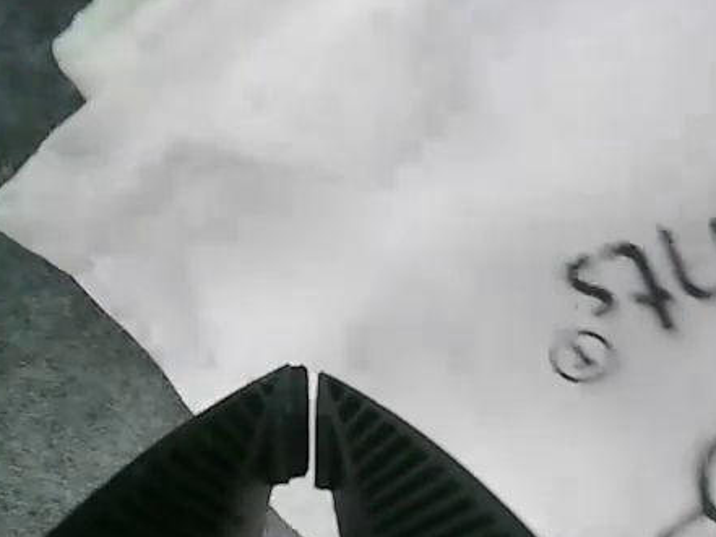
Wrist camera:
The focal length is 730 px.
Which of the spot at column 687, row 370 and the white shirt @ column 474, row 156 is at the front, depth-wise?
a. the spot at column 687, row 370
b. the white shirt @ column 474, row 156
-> b
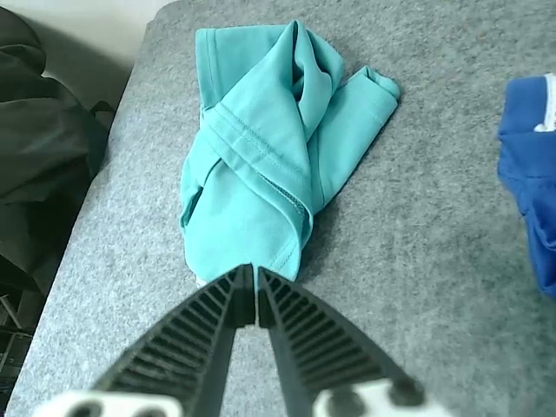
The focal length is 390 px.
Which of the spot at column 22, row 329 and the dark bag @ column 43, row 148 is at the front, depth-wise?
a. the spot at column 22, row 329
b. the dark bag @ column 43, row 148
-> b
